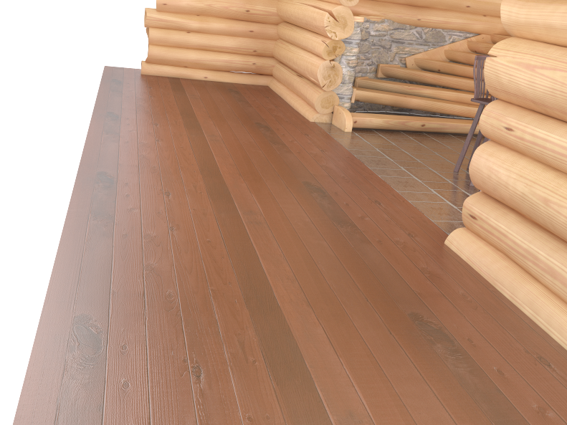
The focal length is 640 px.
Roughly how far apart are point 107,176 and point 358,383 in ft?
11.3

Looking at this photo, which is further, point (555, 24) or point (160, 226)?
point (160, 226)

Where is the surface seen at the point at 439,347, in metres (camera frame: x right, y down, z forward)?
(0.87, 0.76, 3.52)

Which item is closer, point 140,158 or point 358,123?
point 140,158

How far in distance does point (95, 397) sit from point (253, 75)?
32.1ft

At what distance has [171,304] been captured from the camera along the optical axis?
3645 mm

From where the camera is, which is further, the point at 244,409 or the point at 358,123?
the point at 358,123

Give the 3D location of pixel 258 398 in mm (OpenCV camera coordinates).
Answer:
(-115, 855, 2897)

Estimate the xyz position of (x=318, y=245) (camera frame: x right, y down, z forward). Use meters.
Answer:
(0.26, 0.25, 4.76)

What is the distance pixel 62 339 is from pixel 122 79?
8.19 meters

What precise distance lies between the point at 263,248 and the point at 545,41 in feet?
7.95

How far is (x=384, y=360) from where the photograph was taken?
333cm

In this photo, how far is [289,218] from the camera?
5.25m

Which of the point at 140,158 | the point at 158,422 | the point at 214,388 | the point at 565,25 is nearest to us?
the point at 158,422

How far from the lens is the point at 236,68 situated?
464 inches

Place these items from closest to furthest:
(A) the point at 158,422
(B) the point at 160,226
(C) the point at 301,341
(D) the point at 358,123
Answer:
(A) the point at 158,422 < (C) the point at 301,341 < (B) the point at 160,226 < (D) the point at 358,123

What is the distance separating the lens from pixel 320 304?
3.86m

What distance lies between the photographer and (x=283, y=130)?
332 inches

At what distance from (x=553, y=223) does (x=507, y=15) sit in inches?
67.0

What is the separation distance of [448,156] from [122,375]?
20.0ft

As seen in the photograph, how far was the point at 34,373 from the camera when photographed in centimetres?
289

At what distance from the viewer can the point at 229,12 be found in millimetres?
11353

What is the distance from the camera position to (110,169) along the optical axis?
233 inches
